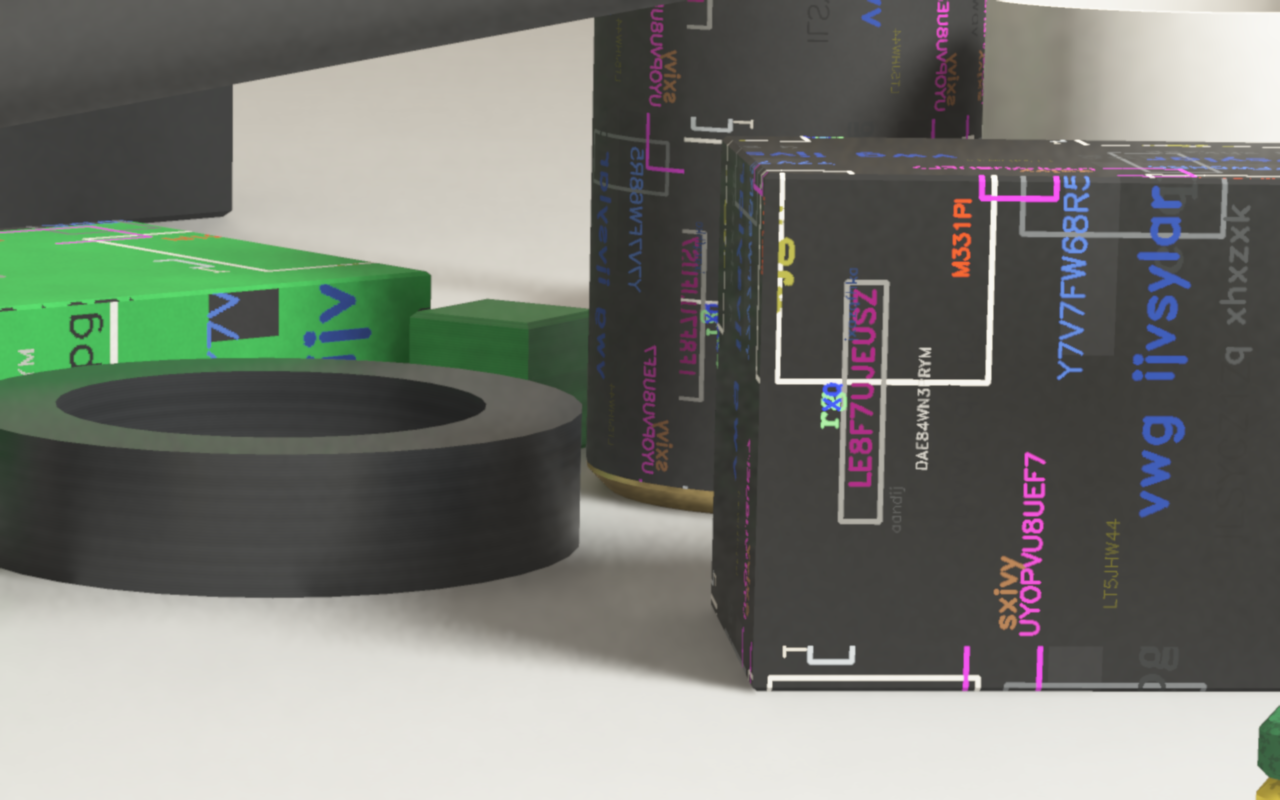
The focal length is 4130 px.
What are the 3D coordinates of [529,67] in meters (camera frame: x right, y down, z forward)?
(-0.050, -0.150, 1.858)

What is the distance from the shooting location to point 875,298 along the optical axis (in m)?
0.611

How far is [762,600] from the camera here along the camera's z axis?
0.616 m

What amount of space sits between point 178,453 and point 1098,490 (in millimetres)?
156

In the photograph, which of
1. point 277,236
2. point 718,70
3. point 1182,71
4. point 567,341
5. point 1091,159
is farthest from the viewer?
point 277,236

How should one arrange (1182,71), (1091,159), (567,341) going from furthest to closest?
(567,341)
(1182,71)
(1091,159)

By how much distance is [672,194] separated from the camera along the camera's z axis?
2.480 feet

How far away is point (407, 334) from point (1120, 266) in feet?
0.820

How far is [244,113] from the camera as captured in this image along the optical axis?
159.2 cm

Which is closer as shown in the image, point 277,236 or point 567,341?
point 567,341

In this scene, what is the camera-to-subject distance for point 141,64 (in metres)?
0.587

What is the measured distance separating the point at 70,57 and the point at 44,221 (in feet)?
1.996

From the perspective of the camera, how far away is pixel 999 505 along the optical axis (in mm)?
617

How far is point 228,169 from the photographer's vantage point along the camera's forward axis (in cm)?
123.3

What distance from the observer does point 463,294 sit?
1.070 meters

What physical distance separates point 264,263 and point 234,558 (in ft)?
0.565

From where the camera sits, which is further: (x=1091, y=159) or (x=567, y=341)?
(x=567, y=341)

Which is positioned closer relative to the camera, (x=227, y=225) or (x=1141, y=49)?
(x=1141, y=49)

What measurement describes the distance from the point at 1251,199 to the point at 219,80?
0.503 feet

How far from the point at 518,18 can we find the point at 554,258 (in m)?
0.550

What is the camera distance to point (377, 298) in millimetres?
827

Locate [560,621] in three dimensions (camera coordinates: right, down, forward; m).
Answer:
(-0.013, 0.036, 0.667)

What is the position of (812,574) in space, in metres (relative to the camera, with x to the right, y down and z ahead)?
(0.026, 0.026, 0.616)
